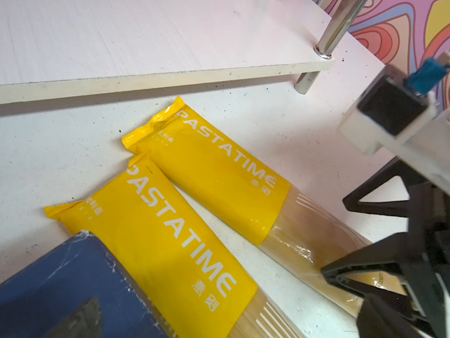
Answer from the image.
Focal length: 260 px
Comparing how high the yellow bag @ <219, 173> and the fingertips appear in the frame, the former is higher.
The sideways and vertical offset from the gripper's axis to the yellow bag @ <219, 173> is 1 centimeter to the left and 3 centimeters down.
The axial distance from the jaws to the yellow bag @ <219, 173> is 16 centimeters.
